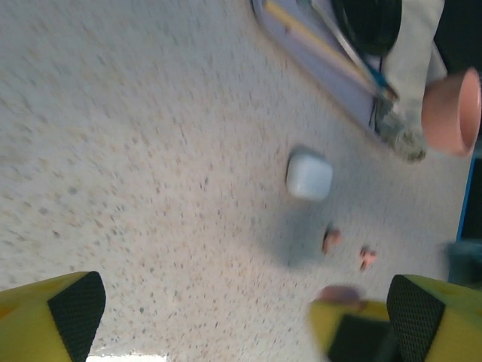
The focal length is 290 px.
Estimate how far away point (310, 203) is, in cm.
32.3
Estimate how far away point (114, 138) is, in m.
0.188
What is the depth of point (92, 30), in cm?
17.6
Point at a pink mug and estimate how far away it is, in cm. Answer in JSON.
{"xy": [450, 107], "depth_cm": 39.5}
